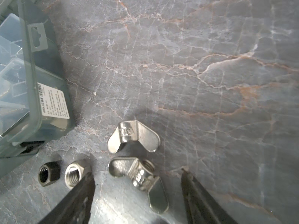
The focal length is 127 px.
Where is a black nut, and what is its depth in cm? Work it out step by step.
Pixel: (49, 174)
Edge pixels: (38, 176), (60, 170)
Apparent size = sqrt((60 - 38)^2 + (176 - 170)^2) = 23 px
Real size ≈ 2.4 cm
Depth = focal length * real size / apparent size = 127 * 2.4 / 23 = 13.3 cm
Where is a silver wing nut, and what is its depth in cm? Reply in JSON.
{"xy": [140, 175], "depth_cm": 9.6}
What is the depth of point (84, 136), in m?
0.142
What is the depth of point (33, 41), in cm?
13.6
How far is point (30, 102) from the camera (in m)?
0.108
